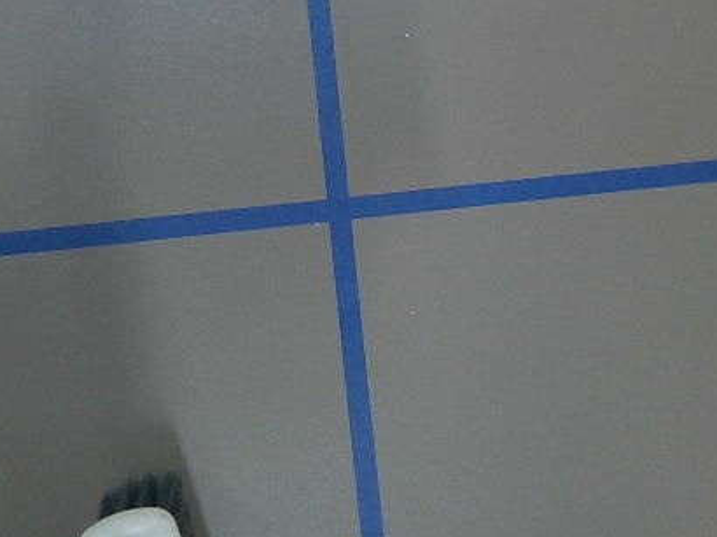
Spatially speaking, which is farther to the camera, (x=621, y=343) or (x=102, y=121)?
(x=621, y=343)

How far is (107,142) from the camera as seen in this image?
0.338m

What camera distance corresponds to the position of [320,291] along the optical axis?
35.1 cm

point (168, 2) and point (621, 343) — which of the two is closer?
point (168, 2)

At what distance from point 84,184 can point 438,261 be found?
156mm

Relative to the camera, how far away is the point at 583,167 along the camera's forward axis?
1.199 ft

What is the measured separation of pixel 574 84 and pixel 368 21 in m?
0.095

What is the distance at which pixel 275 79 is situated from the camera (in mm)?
347

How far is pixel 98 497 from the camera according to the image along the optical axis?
13.36 inches

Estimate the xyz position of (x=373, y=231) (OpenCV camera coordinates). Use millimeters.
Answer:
(6, -16, 354)

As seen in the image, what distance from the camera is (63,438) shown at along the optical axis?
1.106 feet

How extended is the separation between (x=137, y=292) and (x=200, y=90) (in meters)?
0.092

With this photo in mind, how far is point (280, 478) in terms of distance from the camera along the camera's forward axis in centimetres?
34.9

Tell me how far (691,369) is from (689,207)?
7.2 centimetres

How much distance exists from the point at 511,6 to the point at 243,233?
154 millimetres

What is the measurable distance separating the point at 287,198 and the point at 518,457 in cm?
15.1

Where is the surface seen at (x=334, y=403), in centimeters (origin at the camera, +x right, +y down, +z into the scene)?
(-1.0, 5.8, 35.2)

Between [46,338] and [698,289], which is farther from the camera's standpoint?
[698,289]

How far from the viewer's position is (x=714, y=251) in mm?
374

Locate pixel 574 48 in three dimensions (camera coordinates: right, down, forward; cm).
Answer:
(9.5, -9.7, 36.4)

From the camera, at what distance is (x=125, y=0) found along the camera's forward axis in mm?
338
